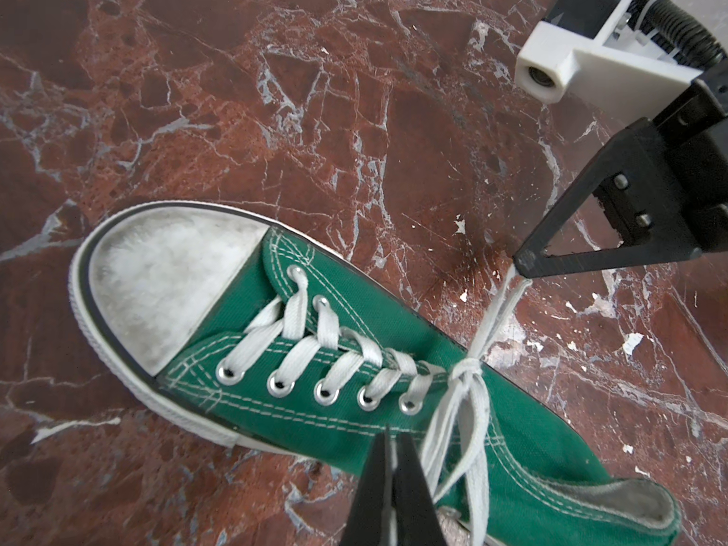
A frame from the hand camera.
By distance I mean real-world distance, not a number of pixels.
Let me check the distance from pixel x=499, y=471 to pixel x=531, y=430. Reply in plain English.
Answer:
They're about 1.4 in apart.
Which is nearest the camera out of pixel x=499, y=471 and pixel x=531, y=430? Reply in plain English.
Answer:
Pixel x=499, y=471 sits closer.
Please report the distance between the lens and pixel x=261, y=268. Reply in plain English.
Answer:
Maybe 5.6 in.
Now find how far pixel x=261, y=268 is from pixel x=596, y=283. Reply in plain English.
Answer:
It comes to 9.8 in.
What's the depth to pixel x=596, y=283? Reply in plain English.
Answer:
About 9.5 in from the camera.
